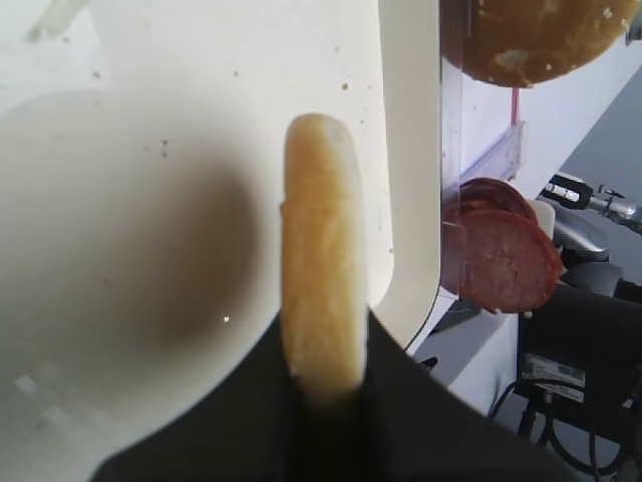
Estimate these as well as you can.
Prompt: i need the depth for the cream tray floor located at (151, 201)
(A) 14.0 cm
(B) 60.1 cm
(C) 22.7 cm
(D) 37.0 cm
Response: A

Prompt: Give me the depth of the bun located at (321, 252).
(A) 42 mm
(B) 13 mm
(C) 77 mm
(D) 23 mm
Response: C

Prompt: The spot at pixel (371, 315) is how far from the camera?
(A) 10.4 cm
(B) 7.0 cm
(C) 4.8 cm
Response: A

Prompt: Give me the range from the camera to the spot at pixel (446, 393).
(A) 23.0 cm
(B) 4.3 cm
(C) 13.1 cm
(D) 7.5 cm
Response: D

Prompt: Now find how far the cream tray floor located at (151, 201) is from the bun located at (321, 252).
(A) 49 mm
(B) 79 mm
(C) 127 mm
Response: B

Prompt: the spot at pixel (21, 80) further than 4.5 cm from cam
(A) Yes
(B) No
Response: A

